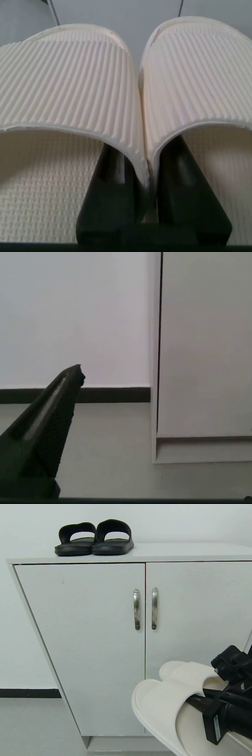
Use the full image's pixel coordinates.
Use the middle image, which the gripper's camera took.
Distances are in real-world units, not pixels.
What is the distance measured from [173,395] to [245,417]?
18.0 cm

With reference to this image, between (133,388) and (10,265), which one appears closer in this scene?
(10,265)

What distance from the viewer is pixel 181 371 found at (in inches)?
15.80

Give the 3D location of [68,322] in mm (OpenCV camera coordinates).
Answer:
(-149, -145, 612)

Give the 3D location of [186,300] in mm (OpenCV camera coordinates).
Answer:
(87, -112, 323)

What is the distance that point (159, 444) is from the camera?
24.72 inches

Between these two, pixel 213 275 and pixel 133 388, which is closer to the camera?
pixel 213 275

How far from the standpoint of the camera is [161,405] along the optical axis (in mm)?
456

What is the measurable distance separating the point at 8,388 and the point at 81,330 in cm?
31.7

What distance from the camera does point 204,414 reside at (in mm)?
471

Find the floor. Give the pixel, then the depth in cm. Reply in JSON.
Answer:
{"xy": [103, 455], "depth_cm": 63.3}

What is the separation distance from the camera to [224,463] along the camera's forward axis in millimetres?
594

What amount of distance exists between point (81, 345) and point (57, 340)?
0.209 ft

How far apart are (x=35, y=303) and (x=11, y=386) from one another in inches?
11.40

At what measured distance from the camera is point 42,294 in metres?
0.576

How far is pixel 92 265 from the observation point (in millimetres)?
531

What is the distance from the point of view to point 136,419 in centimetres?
71.0

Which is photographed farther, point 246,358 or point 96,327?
point 96,327
